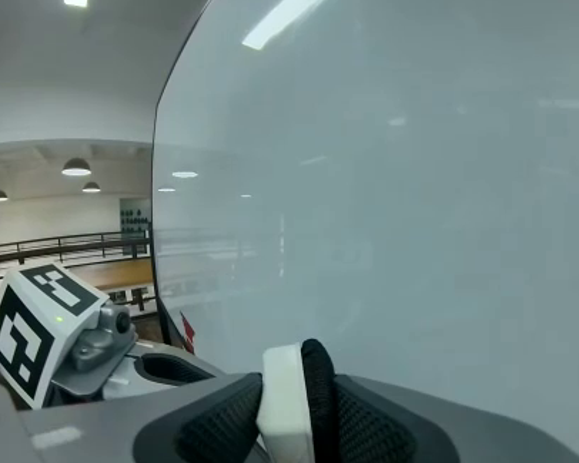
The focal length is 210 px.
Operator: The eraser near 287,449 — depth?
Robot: Approximately 0.071 meters
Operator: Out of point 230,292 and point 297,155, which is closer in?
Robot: Point 297,155
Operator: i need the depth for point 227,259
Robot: Approximately 0.299 meters
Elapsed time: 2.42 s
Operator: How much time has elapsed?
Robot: 2.42 s
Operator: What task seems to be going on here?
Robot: The gripper seems to be wiping a whiteboard with an eraser.
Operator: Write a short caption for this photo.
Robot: Gripper holding a block before a glossy whiteboard
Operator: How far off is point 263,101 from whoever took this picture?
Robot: Approximately 0.221 meters
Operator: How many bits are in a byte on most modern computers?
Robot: Eight bits
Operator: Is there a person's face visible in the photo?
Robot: No, there is no face in view.
